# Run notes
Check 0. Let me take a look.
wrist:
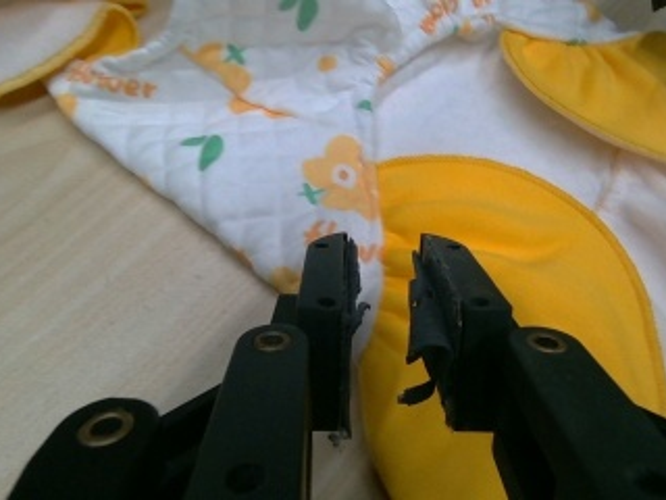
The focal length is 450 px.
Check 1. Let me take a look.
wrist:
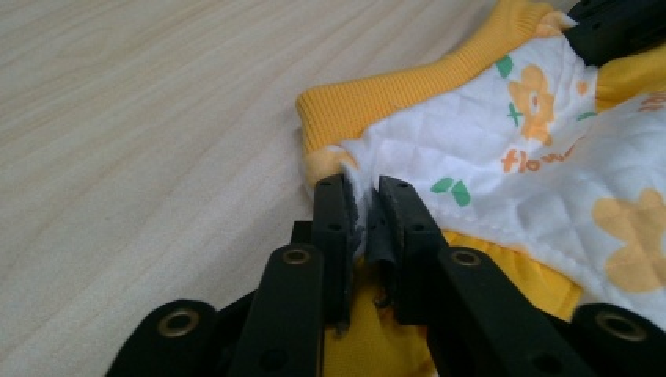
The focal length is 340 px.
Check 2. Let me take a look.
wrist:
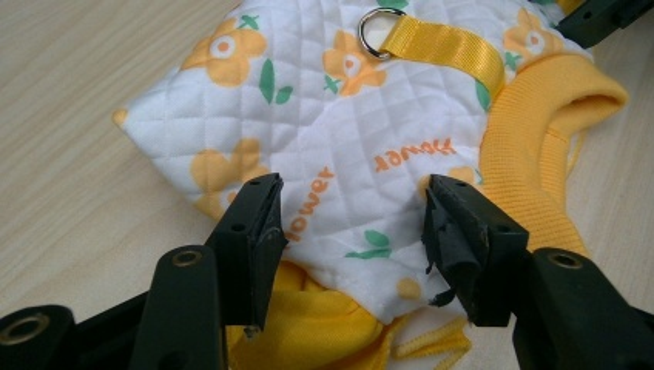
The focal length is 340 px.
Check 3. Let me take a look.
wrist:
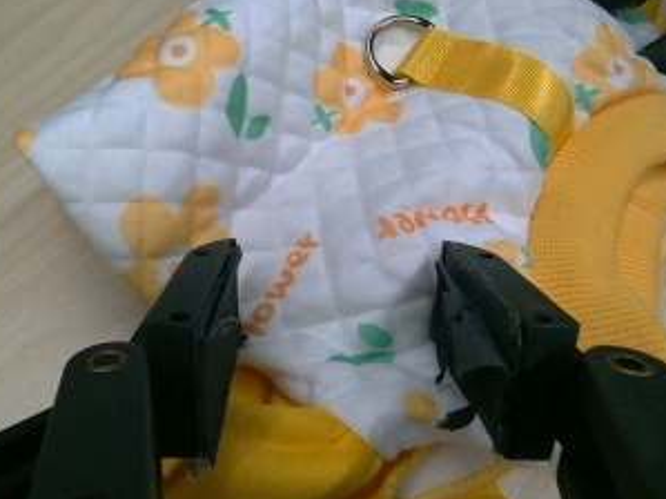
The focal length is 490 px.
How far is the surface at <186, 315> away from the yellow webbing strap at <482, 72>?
roughly 94 mm

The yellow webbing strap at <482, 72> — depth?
roughly 122 mm

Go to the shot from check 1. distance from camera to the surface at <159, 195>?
roughly 110 mm

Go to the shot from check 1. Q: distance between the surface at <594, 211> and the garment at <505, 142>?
roughly 29 mm

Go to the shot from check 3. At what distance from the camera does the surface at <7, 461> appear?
roughly 59 mm

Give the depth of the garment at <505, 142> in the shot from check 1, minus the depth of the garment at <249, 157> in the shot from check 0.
-42 mm

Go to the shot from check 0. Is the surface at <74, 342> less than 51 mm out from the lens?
no

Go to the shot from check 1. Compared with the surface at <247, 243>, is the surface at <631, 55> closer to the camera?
no

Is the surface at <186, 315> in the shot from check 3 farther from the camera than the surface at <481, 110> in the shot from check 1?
no

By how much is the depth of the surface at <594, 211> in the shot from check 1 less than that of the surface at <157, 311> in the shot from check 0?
46 mm

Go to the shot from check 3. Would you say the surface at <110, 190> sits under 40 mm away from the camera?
no

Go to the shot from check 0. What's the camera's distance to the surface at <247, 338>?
roughly 70 mm

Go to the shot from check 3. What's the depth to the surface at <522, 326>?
roughly 70 mm

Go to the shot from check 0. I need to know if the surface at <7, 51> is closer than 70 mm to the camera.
no

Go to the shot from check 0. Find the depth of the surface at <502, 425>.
roughly 73 mm

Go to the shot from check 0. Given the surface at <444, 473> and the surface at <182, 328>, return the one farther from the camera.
the surface at <182, 328>

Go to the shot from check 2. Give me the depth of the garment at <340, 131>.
roughly 112 mm

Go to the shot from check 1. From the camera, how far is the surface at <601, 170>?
roughly 86 mm

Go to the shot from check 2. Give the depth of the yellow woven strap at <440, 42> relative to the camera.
roughly 120 mm

